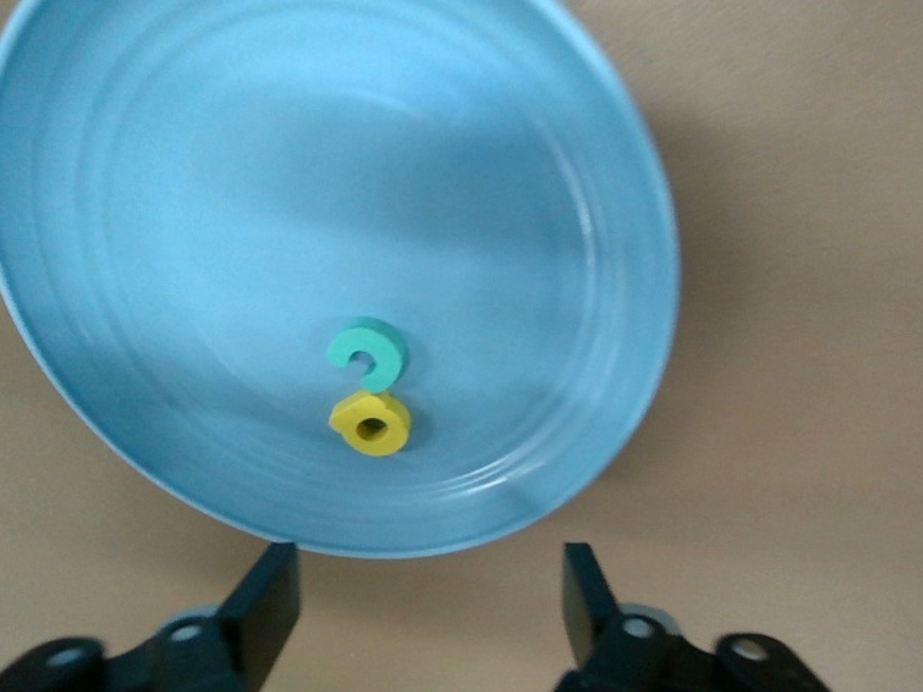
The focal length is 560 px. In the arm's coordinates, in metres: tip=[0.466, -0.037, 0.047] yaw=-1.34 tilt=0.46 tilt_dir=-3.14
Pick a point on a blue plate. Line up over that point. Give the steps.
Blue plate: at (238, 176)
Spot straight below the gripper: (449, 463)
Gap right in the picture ≈ -0.061 m
Gap up in the picture ≈ 0.101 m
Picture right, in the arm's axes = (cos(yaw), sin(yaw)) = (cos(-1.34), sin(-1.34)) = (0.229, -0.973)
Picture up, in the arm's axes = (-sin(yaw), cos(yaw)) = (0.973, 0.229)
Move = gap right × picture right + gap up × picture up = -0.061 × (0.229, -0.973) + 0.101 × (0.973, 0.229) = (0.084, 0.082) m
Target = tip + move = (0.466, -0.037) + (0.084, 0.082) = (0.550, 0.045) m
Length of the move = √(0.084² + 0.082²) = 0.117 m
Already lined up (within 0.02 m)? 0.117 ≥ 0.02, so no
